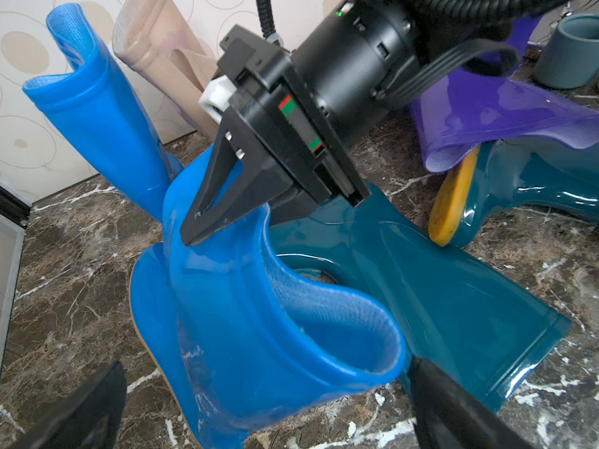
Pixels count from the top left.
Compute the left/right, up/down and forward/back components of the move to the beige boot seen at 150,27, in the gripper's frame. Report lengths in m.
left: 0.126 m / up: 0.120 m / forward: 0.299 m
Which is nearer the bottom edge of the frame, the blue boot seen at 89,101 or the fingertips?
the fingertips
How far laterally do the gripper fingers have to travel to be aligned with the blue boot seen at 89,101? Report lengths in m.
left: 0.131 m
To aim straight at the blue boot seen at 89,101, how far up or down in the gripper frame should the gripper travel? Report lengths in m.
up: 0.064 m
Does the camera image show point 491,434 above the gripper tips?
no
